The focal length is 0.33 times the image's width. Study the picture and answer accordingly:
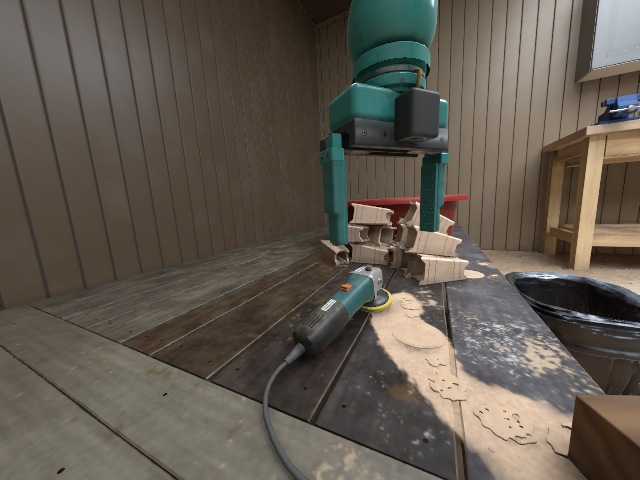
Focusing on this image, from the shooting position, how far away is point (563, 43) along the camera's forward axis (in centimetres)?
176.6

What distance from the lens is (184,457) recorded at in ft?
0.864

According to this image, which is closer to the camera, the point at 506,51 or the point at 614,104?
the point at 614,104

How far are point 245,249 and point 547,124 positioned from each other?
256.0 cm

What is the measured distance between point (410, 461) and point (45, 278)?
1.201m

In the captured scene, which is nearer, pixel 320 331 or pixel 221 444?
pixel 221 444

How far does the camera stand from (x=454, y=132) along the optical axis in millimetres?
2157

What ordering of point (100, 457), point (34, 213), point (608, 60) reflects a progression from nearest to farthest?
1. point (100, 457)
2. point (34, 213)
3. point (608, 60)

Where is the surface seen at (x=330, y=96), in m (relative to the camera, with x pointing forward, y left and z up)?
(2.606, -0.118, 1.611)

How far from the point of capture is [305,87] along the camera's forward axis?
2.381 metres

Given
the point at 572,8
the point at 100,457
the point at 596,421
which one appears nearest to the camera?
the point at 596,421

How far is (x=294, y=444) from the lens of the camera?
27.1cm

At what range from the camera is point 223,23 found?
1462mm

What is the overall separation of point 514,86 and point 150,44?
2.576 metres

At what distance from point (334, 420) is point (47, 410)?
0.418 metres

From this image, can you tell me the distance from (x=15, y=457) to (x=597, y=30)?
302.5 cm

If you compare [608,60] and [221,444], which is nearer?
[221,444]

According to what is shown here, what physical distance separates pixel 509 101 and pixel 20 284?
313.0 cm

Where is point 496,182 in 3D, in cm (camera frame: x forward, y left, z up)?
(208.3, -158.4, 51.6)

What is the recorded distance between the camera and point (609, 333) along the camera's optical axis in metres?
0.543

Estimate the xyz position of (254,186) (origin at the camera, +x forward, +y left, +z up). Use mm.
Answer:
(1738, 491, 401)

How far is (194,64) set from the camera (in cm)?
129.1

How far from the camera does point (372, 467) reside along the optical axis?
24.3cm
